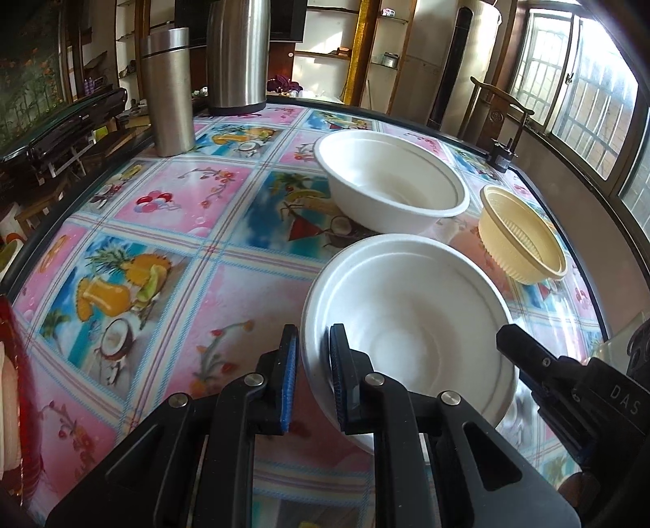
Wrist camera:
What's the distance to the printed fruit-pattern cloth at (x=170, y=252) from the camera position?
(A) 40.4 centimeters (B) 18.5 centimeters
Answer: (B)
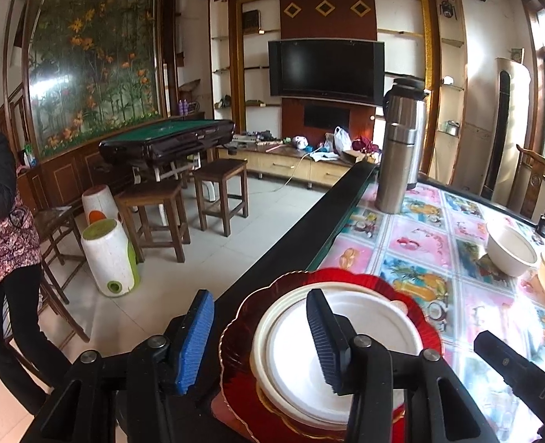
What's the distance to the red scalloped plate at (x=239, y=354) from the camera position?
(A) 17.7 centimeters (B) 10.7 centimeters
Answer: (A)
